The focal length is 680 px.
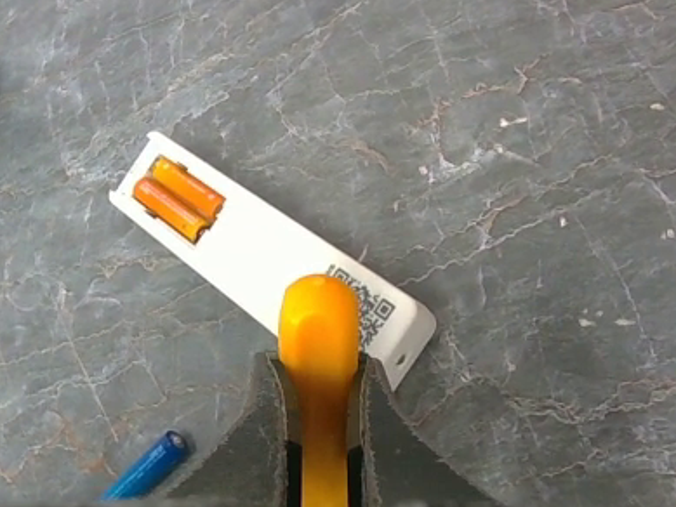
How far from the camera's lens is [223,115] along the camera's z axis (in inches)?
11.66

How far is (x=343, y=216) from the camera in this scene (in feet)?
0.820

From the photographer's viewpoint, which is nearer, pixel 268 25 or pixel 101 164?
pixel 268 25

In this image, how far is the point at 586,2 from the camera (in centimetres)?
23.4

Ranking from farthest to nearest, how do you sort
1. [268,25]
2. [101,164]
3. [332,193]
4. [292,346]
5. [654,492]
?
[101,164] > [268,25] > [332,193] > [654,492] > [292,346]

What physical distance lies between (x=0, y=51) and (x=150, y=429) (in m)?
0.265

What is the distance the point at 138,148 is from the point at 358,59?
113mm

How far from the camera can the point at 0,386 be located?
0.305 meters

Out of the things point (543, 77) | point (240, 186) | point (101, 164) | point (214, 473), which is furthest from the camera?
point (101, 164)

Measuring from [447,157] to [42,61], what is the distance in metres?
0.253

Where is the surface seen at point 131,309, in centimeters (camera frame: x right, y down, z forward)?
(-8.7, 2.4, 28.4)

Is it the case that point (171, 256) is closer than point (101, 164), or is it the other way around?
point (171, 256)

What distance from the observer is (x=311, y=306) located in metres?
0.125

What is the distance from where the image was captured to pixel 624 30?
22.4 cm

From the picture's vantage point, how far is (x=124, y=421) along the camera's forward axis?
10.44 inches

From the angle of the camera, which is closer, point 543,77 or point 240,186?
point 543,77

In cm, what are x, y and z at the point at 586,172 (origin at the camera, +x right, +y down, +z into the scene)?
(7.8, -2.5, 21.3)

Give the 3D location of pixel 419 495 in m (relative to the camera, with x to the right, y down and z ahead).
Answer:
(0.010, 0.030, 0.081)

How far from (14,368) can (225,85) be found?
0.522 feet

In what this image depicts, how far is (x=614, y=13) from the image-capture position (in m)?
0.228

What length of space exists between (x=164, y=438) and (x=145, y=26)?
208 millimetres

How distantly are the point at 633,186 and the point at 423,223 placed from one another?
67 millimetres

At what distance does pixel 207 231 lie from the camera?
0.252m
